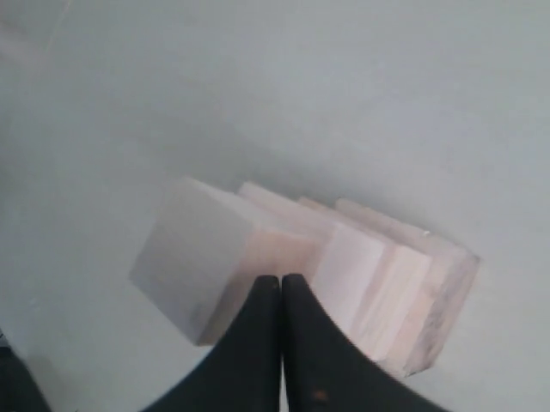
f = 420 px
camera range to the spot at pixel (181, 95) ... 51.6 cm
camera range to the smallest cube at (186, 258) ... 13.3 cm
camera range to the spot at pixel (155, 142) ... 52.2 cm
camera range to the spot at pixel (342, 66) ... 39.5 cm
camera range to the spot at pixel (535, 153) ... 29.0 cm
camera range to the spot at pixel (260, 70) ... 45.3 cm
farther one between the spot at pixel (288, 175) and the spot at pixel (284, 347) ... The spot at pixel (288, 175)
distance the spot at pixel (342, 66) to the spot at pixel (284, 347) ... 33.6 cm
